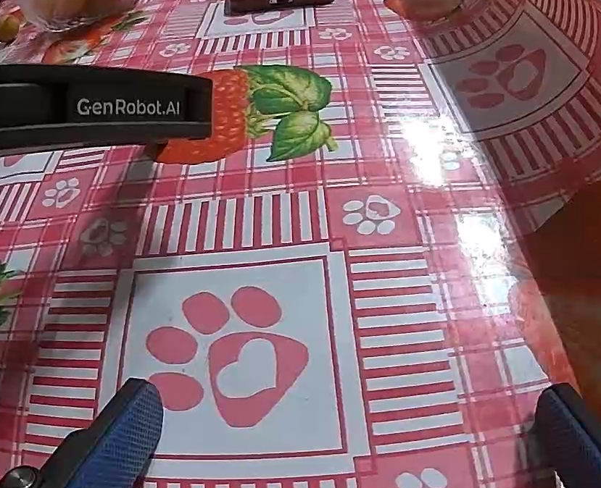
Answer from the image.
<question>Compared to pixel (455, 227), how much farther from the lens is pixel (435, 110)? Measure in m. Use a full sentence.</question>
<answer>The depth of pixel (435, 110) exceeds that of pixel (455, 227) by 0.044 m.</answer>
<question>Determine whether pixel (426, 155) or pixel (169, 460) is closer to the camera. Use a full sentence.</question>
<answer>Comparing pixel (426, 155) and pixel (169, 460), the smaller distance from the camera belongs to pixel (169, 460).</answer>
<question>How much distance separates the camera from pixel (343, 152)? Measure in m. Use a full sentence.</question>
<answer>The depth of pixel (343, 152) is 0.173 m.</answer>
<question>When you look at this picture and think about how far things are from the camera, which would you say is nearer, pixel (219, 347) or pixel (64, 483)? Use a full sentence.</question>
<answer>Depth-wise, of pixel (219, 347) and pixel (64, 483), the nearer is pixel (64, 483).</answer>
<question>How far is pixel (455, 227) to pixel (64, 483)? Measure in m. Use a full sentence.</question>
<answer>The actual distance between pixel (455, 227) and pixel (64, 483) is close to 0.134 m.</answer>
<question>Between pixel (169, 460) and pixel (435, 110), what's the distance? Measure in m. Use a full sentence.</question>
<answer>Going straight from pixel (169, 460) to pixel (435, 110) covers 0.173 m.</answer>
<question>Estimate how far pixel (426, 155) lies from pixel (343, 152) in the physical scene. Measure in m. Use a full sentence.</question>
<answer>The distance separating pixel (343, 152) and pixel (426, 155) is roughly 0.033 m.</answer>
